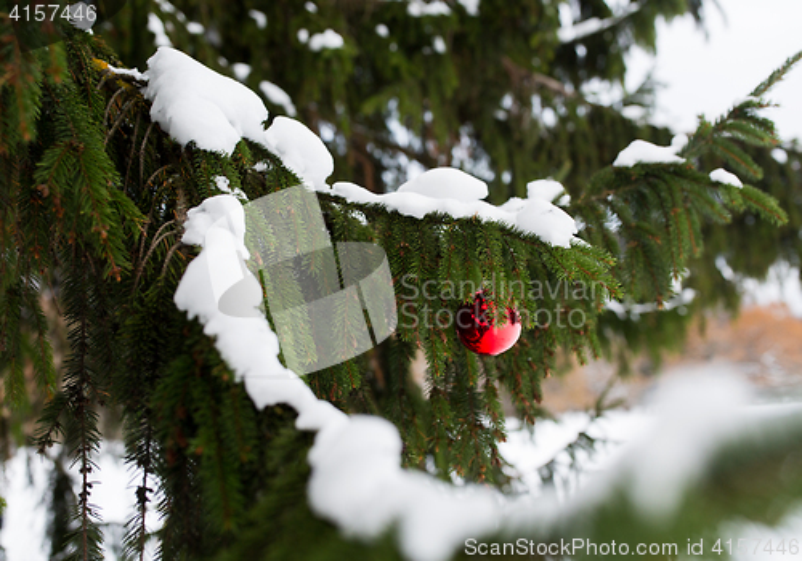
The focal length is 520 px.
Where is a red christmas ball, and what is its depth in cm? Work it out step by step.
Position in the image: (486, 327)
Endpoints: (457, 313), (517, 340)
Size in pixels = √((517 - 457)² + (340 - 313)²) = 66 px
Actual size ≈ 7.0 cm
Distance from the camera = focal length × actual size / size in pixels = 520 × 7.0 / 66 = 55.2 cm
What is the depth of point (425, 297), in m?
0.558
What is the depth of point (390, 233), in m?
0.578
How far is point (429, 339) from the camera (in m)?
0.563
